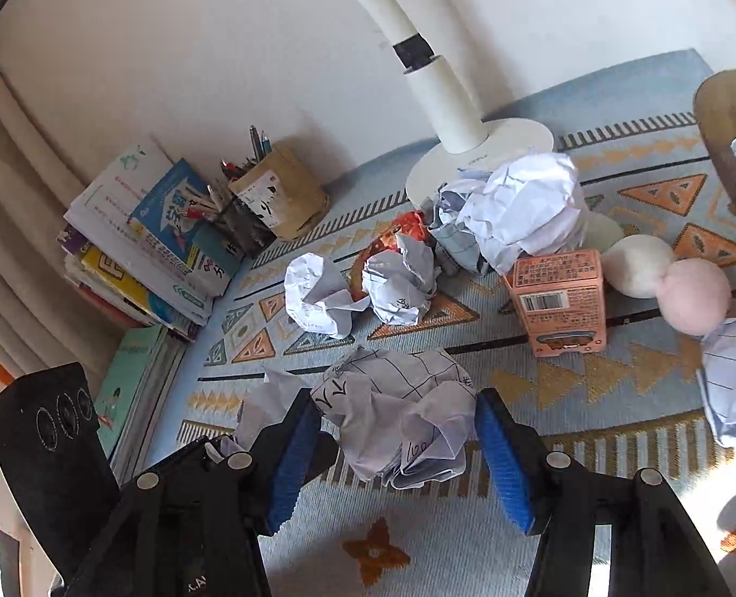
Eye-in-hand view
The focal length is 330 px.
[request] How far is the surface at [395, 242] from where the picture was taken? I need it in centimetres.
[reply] Depth: 24.1 cm.
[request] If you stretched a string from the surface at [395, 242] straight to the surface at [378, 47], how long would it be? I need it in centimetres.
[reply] Looks like 24.9 cm.
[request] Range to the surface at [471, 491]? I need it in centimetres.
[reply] Somewhere near 13.6 cm.
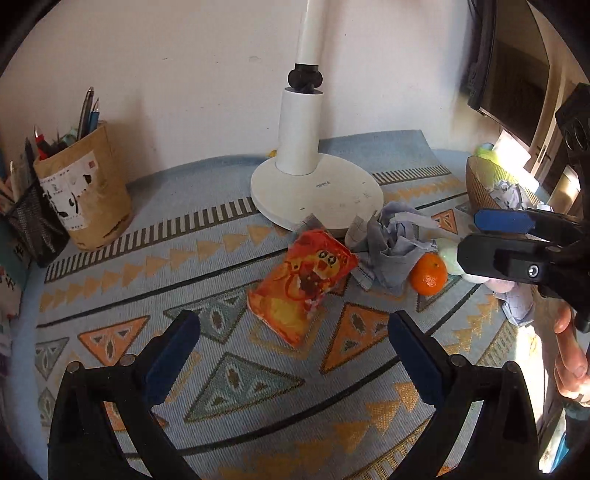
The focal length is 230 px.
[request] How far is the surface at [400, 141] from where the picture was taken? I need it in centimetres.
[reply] Depth: 36.7 cm.
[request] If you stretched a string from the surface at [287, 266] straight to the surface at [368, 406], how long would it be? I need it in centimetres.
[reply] Looks like 11.6 cm.
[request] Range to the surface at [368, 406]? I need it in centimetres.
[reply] Somewhere near 11.8 cm.
